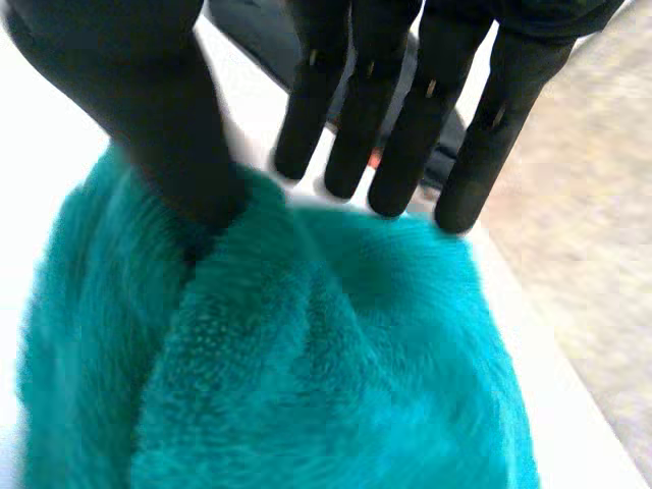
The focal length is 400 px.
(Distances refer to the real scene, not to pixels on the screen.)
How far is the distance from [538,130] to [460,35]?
0.789m

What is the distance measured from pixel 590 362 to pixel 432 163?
1.298 feet

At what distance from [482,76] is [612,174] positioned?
299mm

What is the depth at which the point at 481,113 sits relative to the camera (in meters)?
0.129

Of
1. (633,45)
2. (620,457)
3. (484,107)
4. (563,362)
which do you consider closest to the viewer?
(484,107)

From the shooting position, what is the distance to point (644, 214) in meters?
0.608

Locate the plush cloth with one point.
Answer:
(307, 358)

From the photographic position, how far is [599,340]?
0.595 m

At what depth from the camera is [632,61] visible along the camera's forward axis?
70.0 cm

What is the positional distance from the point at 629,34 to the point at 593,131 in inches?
7.71

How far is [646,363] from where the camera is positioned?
54.7cm

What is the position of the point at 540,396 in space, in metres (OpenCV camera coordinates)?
(0.232, 0.166, 0.424)

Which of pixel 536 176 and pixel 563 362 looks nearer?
pixel 563 362

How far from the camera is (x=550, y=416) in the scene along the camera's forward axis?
408 mm

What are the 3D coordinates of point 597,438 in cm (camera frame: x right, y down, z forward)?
(32.9, 23.6, 47.5)

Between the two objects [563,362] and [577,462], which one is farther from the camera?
[563,362]

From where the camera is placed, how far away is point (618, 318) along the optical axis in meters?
0.587

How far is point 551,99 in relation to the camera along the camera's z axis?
791 millimetres
